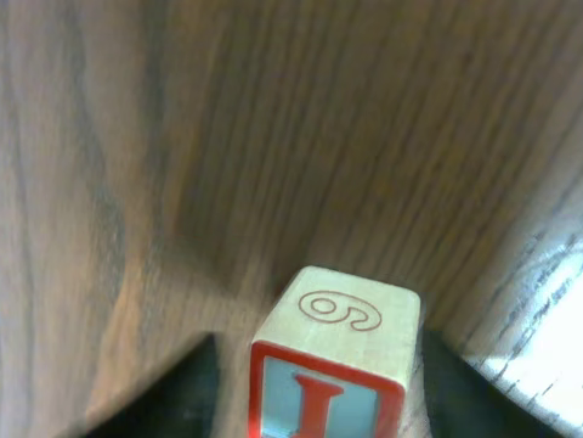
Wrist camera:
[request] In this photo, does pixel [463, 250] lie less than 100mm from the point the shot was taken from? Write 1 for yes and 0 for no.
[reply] 1
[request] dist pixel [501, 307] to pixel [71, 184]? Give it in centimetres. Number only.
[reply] 11.9
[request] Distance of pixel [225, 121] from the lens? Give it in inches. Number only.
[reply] 3.7
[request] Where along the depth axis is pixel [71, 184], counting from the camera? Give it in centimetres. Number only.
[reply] 11.8
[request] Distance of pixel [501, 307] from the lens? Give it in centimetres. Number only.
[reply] 8.6
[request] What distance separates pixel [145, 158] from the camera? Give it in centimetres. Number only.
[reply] 10.5
